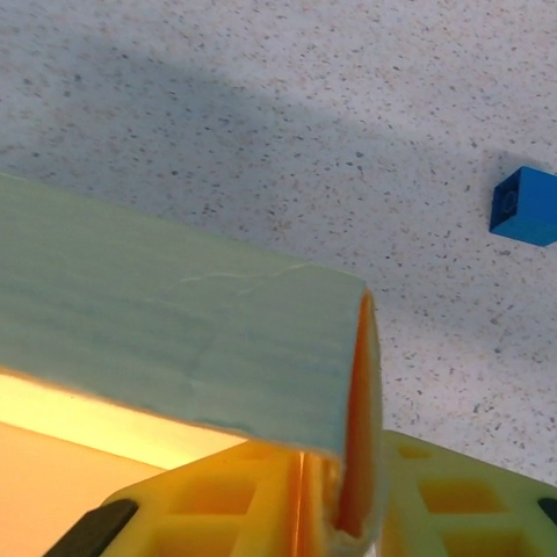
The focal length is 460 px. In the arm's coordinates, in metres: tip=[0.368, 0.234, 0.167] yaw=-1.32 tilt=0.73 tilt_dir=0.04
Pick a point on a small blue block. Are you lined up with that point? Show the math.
Small blue block: pixel (536, 203)
Going straight down, the gripper lands at: (334, 451)
Error right in the image ≈ 0.139 m
Error up in the image ≈ 0.117 m
Image right, in the arm's axes = (cos(yaw), sin(yaw)) = (cos(-1.32), sin(-1.32)) = (0.248, -0.969)
Image up, in the arm's axes = (-sin(yaw), cos(yaw)) = (0.969, 0.248)
Move = error right × image right + error up × image up = 0.139 × (0.248, -0.969) + 0.117 × (0.969, 0.248) = (0.148, -0.106) m
Goal = tip + move = (0.368, 0.234) + (0.148, -0.106) = (0.516, 0.128) m
Length of the move = √(0.148² + (-0.106)²) = 0.182 m
Lined up (within 0.02 m)? 0.182 ≥ 0.02, so no
